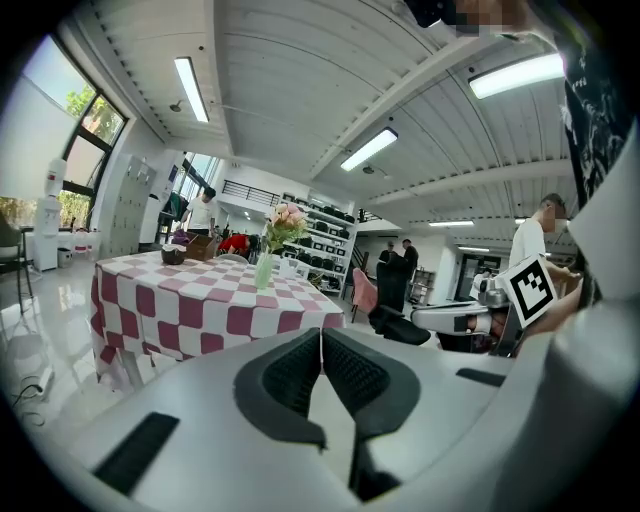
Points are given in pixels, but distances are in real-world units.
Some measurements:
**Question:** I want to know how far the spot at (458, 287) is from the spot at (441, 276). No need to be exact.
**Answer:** distance from the spot at (458, 287) to the spot at (441, 276) is roughly 1.30m

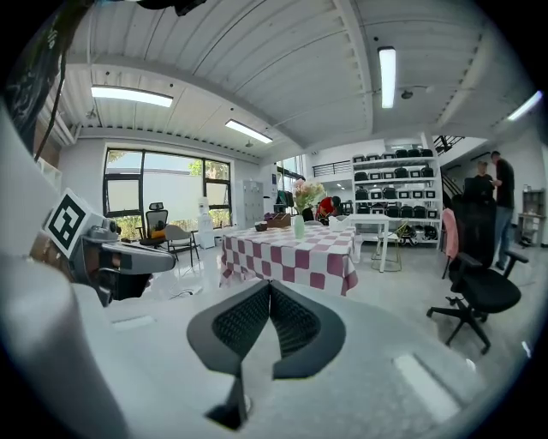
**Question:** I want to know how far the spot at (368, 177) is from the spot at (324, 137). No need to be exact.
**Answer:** distance from the spot at (368, 177) to the spot at (324, 137) is roughly 1.76m

